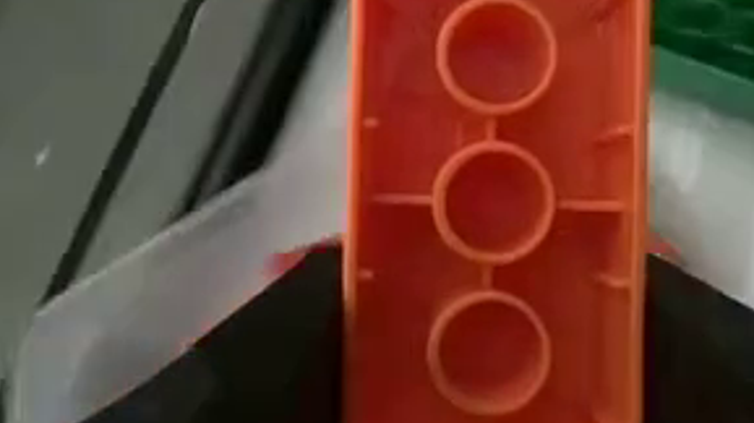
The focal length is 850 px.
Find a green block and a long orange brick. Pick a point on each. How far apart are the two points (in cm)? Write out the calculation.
Green block: pixel (739, 27), depth ≈ 23.3 cm
Long orange brick: pixel (497, 207), depth ≈ 9.1 cm
Difference across the image ≈ 9.7 cm
Depth difference = 23.3 − 9.1 = 14.2 cm
Total distance = √(difference across the image² + depth difference²) = √(9.7² + 14.2²) = 17.2 cm
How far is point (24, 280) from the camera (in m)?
1.83
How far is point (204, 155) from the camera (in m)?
0.33
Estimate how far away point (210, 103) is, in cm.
179.8
